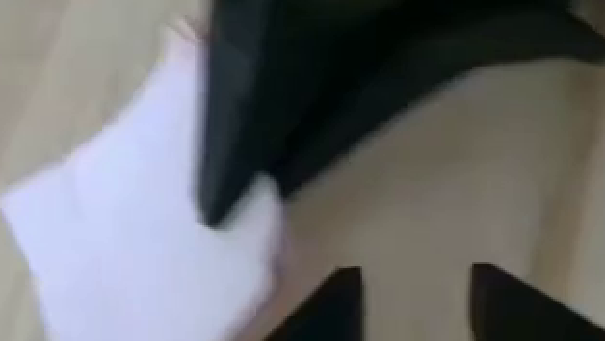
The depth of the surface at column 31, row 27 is 177 mm.
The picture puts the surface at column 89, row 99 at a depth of 170 mm.
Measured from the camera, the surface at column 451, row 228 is 150 mm away.
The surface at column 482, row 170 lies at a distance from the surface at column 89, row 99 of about 104 mm.
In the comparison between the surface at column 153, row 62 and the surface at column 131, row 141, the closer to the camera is the surface at column 131, row 141.
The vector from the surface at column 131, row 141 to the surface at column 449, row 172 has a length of 76 mm.
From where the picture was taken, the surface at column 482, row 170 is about 152 mm away.
